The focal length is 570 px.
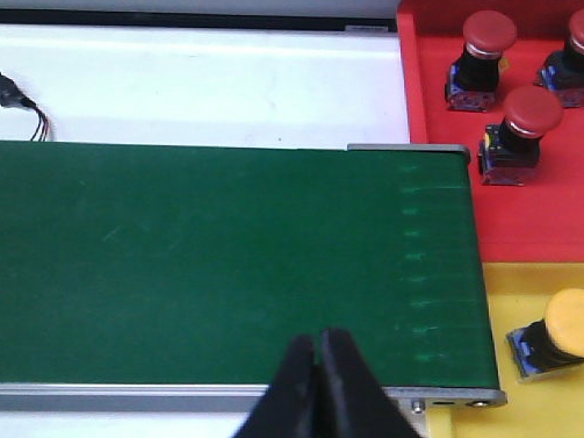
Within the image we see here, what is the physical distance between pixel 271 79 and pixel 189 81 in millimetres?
67

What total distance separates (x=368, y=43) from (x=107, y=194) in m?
0.275

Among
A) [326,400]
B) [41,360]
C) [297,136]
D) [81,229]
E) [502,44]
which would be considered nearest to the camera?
[326,400]

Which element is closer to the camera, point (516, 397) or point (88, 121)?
point (516, 397)

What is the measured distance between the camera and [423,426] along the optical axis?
34.3cm

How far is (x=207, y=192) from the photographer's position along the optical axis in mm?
348

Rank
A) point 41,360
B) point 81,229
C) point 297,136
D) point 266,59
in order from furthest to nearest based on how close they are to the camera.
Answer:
point 266,59 → point 297,136 → point 81,229 → point 41,360

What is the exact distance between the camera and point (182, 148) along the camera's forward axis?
0.362m

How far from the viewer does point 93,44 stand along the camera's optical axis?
499 millimetres

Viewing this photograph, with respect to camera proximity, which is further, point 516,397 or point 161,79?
point 161,79

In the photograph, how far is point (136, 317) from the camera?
311 mm

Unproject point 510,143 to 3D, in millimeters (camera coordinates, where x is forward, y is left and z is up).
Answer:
(391, -151, 52)

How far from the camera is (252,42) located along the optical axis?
0.503 m

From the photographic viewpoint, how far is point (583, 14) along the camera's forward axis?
0.413 meters

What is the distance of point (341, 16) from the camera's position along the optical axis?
1.679 ft

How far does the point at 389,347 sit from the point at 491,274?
0.110 metres

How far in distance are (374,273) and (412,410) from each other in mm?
76

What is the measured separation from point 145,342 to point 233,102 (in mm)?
232

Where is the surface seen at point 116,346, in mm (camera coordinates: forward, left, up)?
(304, 91, -67)

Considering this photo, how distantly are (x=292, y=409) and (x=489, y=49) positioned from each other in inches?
14.91

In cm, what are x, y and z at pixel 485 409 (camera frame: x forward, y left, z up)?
(35.0, -12.0, -11.8)

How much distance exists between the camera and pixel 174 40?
0.503 metres
